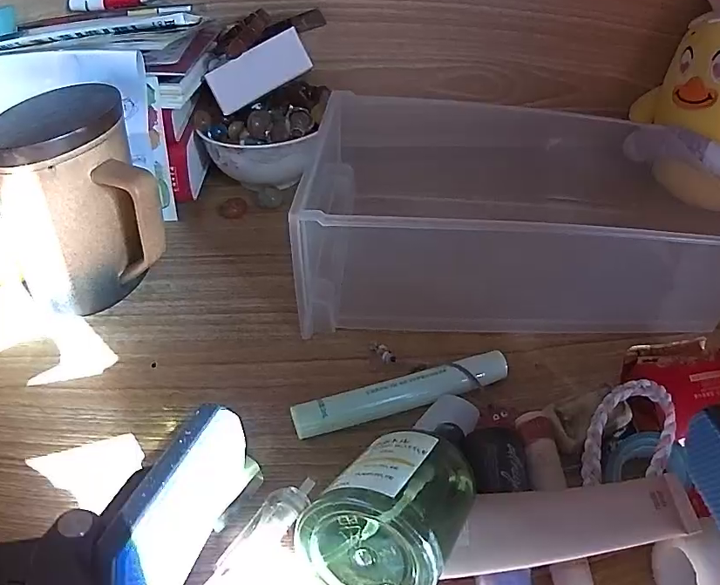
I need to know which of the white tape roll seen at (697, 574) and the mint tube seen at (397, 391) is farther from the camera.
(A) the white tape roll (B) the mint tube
B
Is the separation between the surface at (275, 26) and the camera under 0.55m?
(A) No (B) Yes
B
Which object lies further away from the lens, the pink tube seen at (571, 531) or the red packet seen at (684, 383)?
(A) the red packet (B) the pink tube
A
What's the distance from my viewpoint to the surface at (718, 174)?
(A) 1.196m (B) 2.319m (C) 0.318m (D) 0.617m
C
